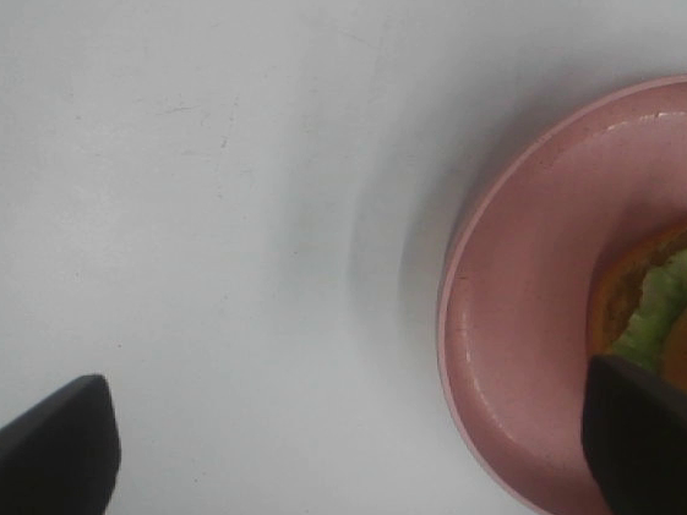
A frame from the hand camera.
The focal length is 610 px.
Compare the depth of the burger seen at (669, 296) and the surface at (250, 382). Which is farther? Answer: surface at (250, 382)
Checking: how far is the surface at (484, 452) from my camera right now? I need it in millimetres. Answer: 278
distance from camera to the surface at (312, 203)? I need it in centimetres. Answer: 26.8
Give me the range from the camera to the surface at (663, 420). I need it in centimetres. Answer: 9.3
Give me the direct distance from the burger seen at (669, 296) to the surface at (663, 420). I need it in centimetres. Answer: 16.3
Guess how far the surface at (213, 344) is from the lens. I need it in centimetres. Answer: 27.6
